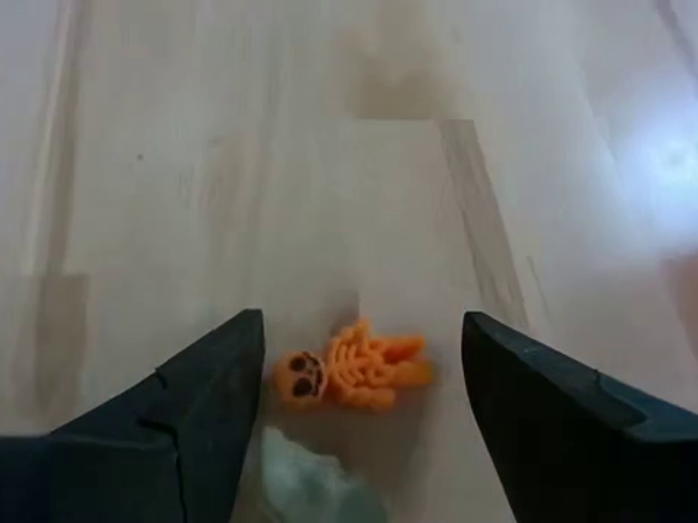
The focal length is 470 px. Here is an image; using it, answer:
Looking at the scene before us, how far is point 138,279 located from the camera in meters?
0.112

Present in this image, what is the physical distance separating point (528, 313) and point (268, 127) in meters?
0.088

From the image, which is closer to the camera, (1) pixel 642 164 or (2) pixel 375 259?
(2) pixel 375 259

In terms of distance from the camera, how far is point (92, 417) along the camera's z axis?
2.37 inches

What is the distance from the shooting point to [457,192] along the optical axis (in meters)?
0.137

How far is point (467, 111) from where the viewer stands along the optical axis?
0.150 meters

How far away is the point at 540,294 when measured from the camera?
0.128m

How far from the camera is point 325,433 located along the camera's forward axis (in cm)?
10.5

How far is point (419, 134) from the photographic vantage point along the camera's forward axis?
0.143 m

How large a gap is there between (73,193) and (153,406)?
80 mm

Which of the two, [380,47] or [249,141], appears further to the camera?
[380,47]

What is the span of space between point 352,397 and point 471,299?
0.044 metres

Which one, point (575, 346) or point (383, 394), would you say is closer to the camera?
point (383, 394)

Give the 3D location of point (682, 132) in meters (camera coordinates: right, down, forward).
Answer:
(0.111, -0.043, 0.161)

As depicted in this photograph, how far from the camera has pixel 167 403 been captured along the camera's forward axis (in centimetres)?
6.4

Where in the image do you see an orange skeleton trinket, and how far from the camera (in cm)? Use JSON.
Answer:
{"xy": [348, 366], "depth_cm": 10.1}

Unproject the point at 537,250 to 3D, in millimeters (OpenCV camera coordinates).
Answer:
(52, -3, 133)

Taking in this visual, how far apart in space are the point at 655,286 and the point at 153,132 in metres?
0.146
